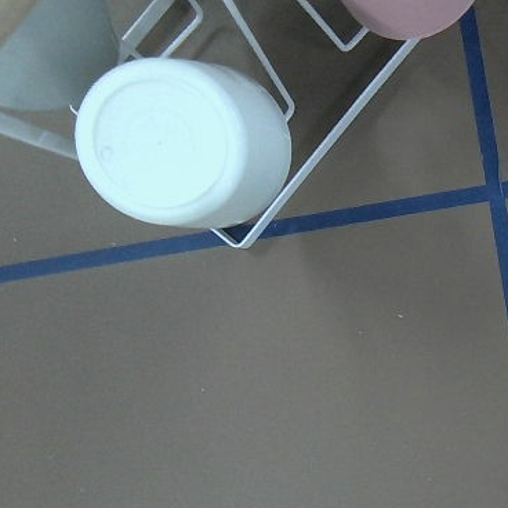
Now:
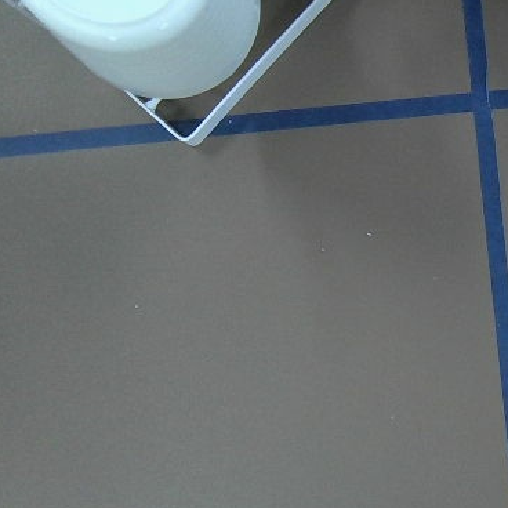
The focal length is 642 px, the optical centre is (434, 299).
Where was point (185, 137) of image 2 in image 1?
[238, 243]
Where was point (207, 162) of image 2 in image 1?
[257, 261]
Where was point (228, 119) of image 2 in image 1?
[273, 223]
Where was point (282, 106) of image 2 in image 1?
[319, 209]
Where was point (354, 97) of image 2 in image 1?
[381, 196]
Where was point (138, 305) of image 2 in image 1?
[204, 389]
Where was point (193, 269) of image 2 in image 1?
[249, 355]
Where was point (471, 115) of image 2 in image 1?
[487, 204]
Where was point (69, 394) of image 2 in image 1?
[149, 468]
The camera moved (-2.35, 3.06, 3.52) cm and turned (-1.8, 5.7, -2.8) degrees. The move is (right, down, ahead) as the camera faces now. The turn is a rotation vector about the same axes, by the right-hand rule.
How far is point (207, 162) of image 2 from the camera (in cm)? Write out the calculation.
Match in image 1: (257, 261)
Lens distortion: small
With the camera's turn undone = (257, 261) rotated by (1.8, -5.7, 2.8) degrees = (188, 229)
Disparity in y = 229 - 162 = 67 px
Pixels from centre = 229 - 299 = -70 px
Depth = (focal length * move down - pixels from centre * move ahead) / disparity = (642 * 3.06 - (-70) * 3.52) / 67 = (1964.52 - (-246.4)) / 67 = 2210.92 / 67 = 33.0 cm
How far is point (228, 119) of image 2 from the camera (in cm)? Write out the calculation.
Match in image 1: (273, 223)
Lens distortion: small
With the camera's turn undone = (273, 223) rotated by (1.8, -5.7, 2.8) degrees = (207, 190)
Disparity in y = 190 - 119 = 71 px
Pixels from centre = 190 - 299 = -109 px
Depth = (focal length * move down - pixels from centre * move ahead) / disparity = (642 * 3.06 - (-109) * 3.52) / 71 = (1964.52 - (-383.68)) / 71 = 2348.2 / 71 = 33.1 cm
